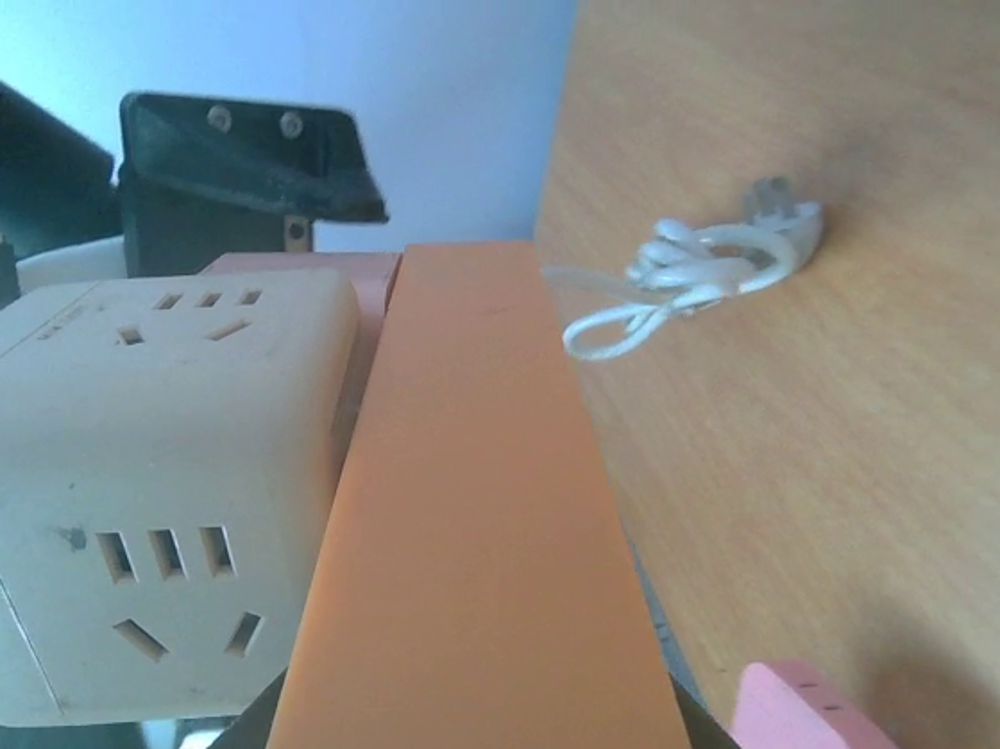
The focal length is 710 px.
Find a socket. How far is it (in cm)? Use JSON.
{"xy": [122, 451], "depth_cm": 8.7}
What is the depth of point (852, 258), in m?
0.28
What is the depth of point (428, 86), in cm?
65.2
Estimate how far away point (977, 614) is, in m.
0.22
